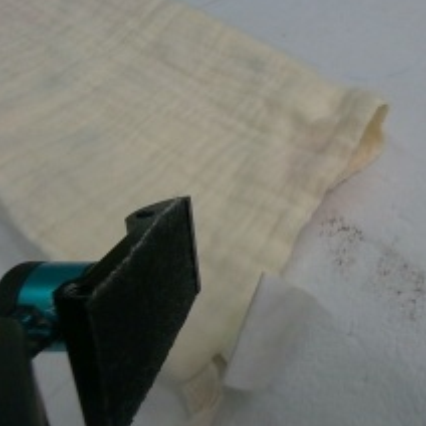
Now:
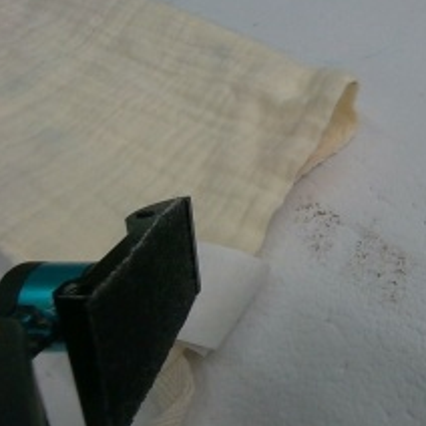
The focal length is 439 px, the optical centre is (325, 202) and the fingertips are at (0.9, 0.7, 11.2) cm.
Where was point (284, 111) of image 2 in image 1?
[315, 129]
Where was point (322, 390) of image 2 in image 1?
[343, 402]
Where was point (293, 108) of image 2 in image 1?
[324, 127]
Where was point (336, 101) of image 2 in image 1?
[366, 123]
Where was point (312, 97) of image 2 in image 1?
[343, 117]
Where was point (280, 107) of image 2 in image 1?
[311, 125]
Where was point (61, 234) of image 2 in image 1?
[97, 235]
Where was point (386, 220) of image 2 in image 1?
[407, 238]
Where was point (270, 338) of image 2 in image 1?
[294, 349]
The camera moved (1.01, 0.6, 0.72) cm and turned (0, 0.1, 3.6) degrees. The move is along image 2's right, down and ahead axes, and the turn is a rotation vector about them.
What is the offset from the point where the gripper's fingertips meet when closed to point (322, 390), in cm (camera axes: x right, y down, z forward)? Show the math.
Match in image 1: (343, 402)
Lens distortion: small
Corrected for the turn = (343, 402) rotated by (0, -0.1, -3.6) degrees = (355, 400)
Disparity in x = 355 - 322 = 33 px
Pixels from centre = 355 - 325 = 30 px
Depth = (focal length × move right - pixels from centre × move ahead) / disparity = (439 × 1.01 - 30 × 0.72) / 33 = (443.39 - 21.6) / 33 = 421.79 / 33 = 12.8 cm
Right of the camera = (x - centre x) × depth / focal length = (322 - 325) × 12.8 / 439 = -0.1 cm
Down from the camera = (y - centre y) × depth / focal length = (390 - 202) × 12.8 / 439 = 5.5 cm
Offset = (right, down, depth) - fingertips = (-0.1, 5.5, 12.8) - (0.9, 0.7, 11.2) = (-1.0, 4.8, 1.6) cm
Would closing now pinch that exact spot? no
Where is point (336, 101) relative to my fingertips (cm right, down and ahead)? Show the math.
Match in image 1: (366, 123)
Lens distortion: small
Corrected for the turn = (366, 123) rotated by (0, -0.1, -3.6) degrees = (360, 121)
Disparity in x = 360 - 336 = 24 px
Pixels from centre = 360 - 325 = 35 px
Depth = (focal length × move right - pixels from centre × move ahead) / disparity = (439 × 1.01 - 35 × 0.72) / 24 = (443.39 - 25.2) / 24 = 418.19 / 24 = 17.4 cm
Right of the camera = (x - centre x) × depth / focal length = (336 - 325) × 17.4 / 439 = 0.4 cm
Down from the camera = (y - centre y) × depth / focal length = (101 - 202) × 17.4 / 439 = -4.0 cm
Offset = (right, down, depth) - fingertips = (0.4, -4.0, 17.4) - (0.9, 0.7, 11.2) = (-0.5, -4.7, 6.2) cm
Would closing now pinch that exact spot? no
